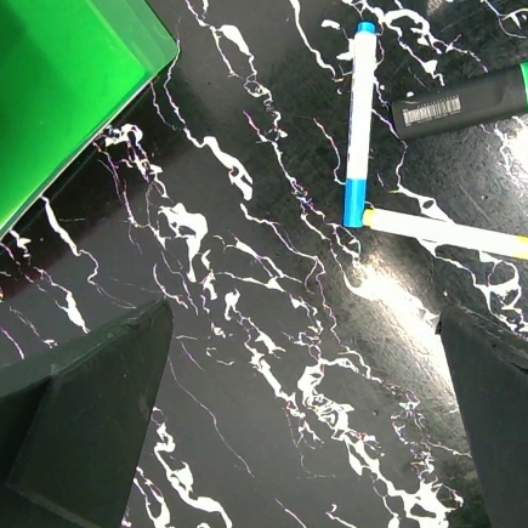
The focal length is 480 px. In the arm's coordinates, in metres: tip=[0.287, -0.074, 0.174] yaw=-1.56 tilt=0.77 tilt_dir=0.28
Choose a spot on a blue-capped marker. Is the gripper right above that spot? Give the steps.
Blue-capped marker: pixel (363, 78)
Going straight down, the gripper lands at: (372, 249)
Gap right in the image ≈ -0.008 m
Gap up in the image ≈ 0.106 m
Image right, in the arm's axes = (cos(yaw), sin(yaw)) = (cos(-1.56), sin(-1.56)) = (0.011, -1.000)
Image up, in the arm's axes = (-sin(yaw), cos(yaw)) = (1.000, 0.011)
Move = gap right × image right + gap up × image up = -0.008 × (0.011, -1.000) + 0.106 × (1.000, 0.011) = (0.106, 0.009) m
Target = tip + move = (0.287, -0.074) + (0.106, 0.009) = (0.393, -0.065) m
Distance to move = √(0.106² + 0.009²) = 0.106 m
Lined up (within 0.02 m)? 0.106 ≥ 0.02, so no
